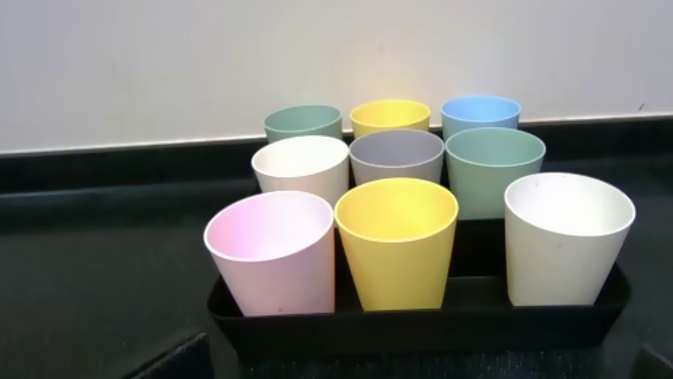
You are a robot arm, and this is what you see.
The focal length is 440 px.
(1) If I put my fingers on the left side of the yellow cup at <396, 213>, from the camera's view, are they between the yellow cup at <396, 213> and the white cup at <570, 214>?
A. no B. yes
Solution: A.
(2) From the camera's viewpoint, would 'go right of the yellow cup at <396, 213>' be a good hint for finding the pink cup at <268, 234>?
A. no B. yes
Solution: A.
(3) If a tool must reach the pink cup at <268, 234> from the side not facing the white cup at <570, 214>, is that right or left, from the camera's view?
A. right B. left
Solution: B.
